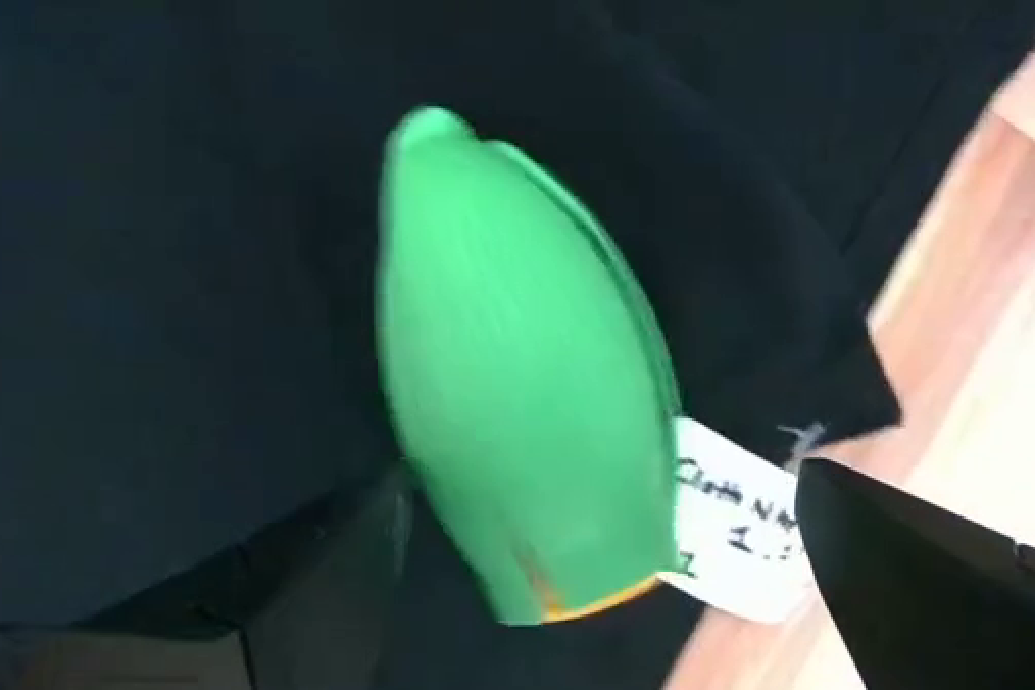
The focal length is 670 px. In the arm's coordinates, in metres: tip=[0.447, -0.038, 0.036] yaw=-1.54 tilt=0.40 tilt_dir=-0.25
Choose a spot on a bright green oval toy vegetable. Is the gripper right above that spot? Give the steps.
Bright green oval toy vegetable: at (517, 439)
Spot straight below the gripper: (610, 484)
Error right in the picture ≈ -0.016 m
Error up in the picture ≈ 0.007 m
Picture right, in the arm's axes = (cos(yaw), sin(yaw)) = (cos(-1.54), sin(-1.54)) = (0.031, -1.000)
Picture up, in the arm's axes = (-sin(yaw), cos(yaw)) = (1.000, 0.031)
Move = error right × picture right + error up × picture up = -0.016 × (0.031, -1.000) + 0.007 × (1.000, 0.031) = (0.007, 0.016) m
Goal = tip + move = (0.447, -0.038) + (0.007, 0.016) = (0.454, -0.022) m
Length of the move = √(0.007² + 0.016²) = 0.017 m
Lined up (within 0.02 m)? 0.017 < 0.02, so yes
